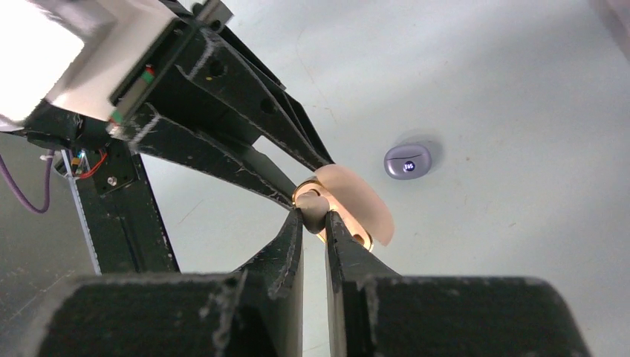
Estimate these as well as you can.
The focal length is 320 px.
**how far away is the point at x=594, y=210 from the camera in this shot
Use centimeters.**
The depth is 41.4 centimeters.

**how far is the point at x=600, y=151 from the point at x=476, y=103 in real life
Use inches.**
Roughly 6.7 inches in a straight line.

